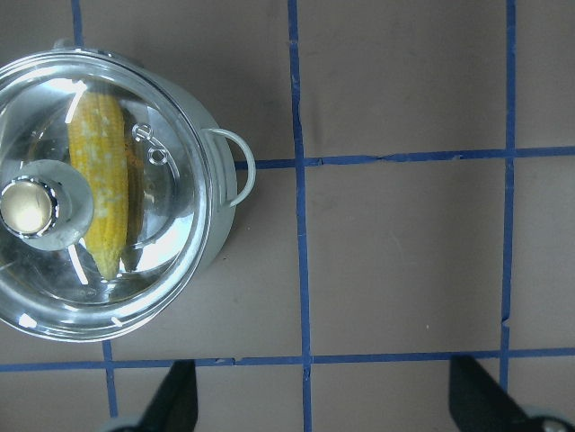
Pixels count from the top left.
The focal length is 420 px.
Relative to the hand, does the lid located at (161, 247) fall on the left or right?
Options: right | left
left
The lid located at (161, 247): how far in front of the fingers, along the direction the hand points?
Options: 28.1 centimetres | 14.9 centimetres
28.1 centimetres
